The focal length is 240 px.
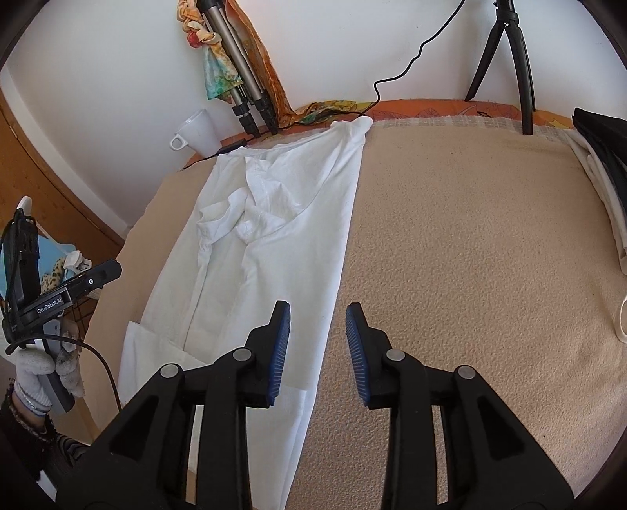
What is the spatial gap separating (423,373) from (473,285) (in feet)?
0.34

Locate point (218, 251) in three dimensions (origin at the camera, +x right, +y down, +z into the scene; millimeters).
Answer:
(-104, 5, 247)

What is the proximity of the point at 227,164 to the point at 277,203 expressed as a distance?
0.17 metres

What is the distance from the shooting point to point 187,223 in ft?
1.01

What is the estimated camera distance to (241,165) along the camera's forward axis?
340 mm

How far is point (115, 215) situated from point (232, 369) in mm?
1800

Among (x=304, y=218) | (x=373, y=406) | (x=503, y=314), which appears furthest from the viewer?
(x=304, y=218)

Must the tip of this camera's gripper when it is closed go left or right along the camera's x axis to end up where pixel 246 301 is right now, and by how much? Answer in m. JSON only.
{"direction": "left", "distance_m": 0.058}

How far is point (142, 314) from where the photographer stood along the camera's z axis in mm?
238

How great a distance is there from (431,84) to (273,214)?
1.057 ft

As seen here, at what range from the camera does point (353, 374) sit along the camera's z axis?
0.455ft

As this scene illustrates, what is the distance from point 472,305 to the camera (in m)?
0.13

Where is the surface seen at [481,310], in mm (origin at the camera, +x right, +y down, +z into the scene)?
(109, 42, 127)

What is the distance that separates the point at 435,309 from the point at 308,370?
0.09 meters

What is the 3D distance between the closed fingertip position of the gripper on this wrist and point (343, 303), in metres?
0.04

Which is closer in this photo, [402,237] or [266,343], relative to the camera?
[266,343]

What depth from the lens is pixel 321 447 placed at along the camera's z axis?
0.374 feet

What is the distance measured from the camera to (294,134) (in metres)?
0.36

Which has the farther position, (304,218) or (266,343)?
(304,218)

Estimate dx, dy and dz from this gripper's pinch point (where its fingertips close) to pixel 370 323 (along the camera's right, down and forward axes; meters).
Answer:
(0.036, 0.015, 0.025)

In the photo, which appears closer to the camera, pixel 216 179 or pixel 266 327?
pixel 266 327

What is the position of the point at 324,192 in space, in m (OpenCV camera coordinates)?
(0.009, -0.054, 0.236)

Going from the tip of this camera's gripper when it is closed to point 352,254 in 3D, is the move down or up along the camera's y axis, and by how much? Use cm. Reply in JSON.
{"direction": "up", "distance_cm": 3.0}

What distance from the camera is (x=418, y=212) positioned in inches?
7.45

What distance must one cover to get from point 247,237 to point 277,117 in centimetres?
25.5

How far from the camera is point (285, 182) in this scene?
0.27 metres

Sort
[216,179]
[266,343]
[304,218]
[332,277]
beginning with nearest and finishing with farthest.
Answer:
[266,343] < [332,277] < [304,218] < [216,179]
